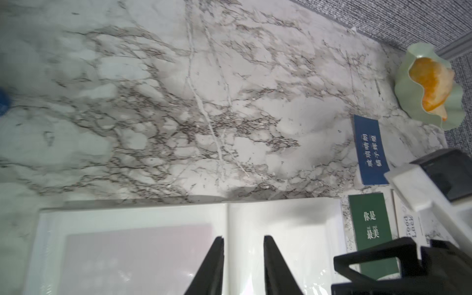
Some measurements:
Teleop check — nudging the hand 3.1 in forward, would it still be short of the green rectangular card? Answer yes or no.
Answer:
Yes.
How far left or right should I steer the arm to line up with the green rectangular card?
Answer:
To line the gripper up with the green rectangular card, it needs to move 9.8 in to the right.
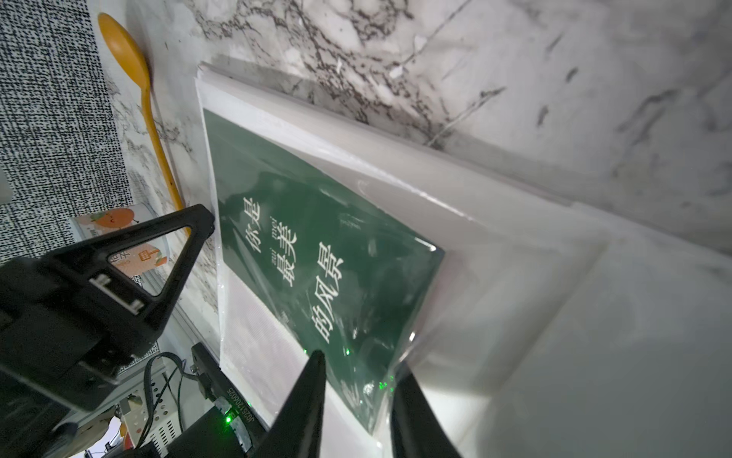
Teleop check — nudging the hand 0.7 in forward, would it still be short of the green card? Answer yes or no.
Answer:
Yes.
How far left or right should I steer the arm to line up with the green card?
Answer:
To line the gripper up with the green card, it needs to move 0.4 in to the left.
